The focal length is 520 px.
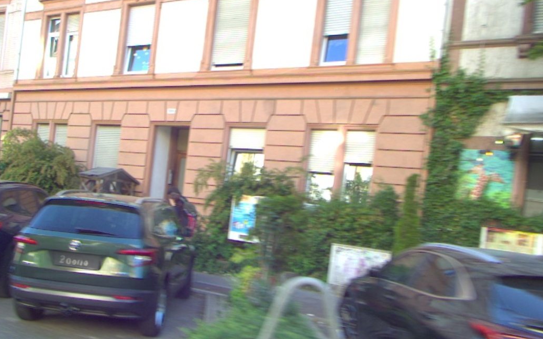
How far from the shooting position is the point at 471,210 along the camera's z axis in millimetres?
11092

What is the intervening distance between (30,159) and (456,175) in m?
11.1

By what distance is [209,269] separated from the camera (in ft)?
37.2

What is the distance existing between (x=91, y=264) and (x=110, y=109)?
11.3m

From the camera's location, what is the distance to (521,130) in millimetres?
9274

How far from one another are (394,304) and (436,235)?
663 cm

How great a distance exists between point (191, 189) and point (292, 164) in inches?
120

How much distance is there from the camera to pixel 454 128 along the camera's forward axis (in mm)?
11499

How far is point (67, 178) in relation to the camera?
14617 mm

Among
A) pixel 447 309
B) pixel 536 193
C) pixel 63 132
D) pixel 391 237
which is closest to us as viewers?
pixel 447 309

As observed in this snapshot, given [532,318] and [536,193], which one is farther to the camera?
[536,193]

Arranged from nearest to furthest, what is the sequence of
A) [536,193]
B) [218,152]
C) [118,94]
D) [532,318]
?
[532,318] → [536,193] → [218,152] → [118,94]

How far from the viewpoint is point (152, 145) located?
1502 centimetres

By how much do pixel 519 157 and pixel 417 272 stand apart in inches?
276

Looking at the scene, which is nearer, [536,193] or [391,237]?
[391,237]

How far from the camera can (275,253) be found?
324 inches

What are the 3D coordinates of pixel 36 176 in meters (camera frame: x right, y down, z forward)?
(-6.78, 0.16, 14.28)

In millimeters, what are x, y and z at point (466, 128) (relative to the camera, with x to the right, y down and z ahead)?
(4014, -776, 11473)

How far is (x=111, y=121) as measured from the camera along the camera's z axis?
15679mm

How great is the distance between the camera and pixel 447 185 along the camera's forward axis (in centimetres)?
1149

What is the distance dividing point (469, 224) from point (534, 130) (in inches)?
100

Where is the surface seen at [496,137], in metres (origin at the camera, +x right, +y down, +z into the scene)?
(4.54, -0.60, 11.25)

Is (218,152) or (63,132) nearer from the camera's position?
(218,152)
